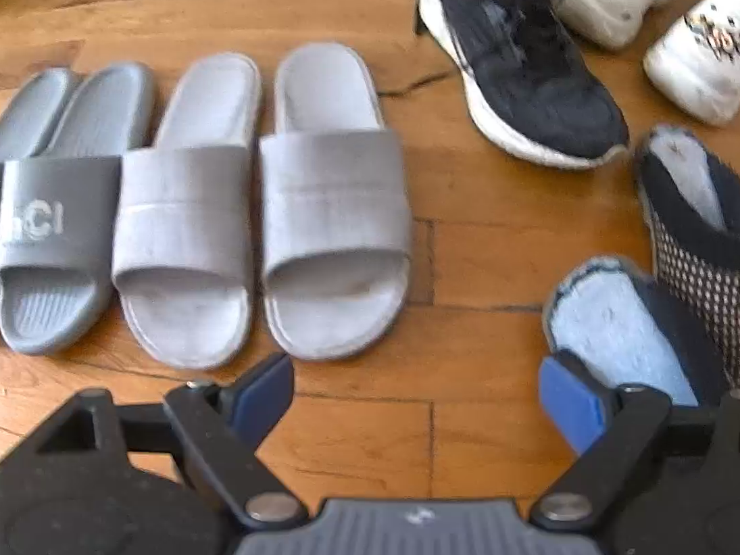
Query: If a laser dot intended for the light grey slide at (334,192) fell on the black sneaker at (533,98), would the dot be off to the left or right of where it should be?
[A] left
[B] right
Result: B
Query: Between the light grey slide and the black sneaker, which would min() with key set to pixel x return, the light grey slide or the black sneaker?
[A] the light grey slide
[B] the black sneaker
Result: A
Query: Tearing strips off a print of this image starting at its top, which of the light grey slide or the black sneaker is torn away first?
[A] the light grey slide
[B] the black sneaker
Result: B
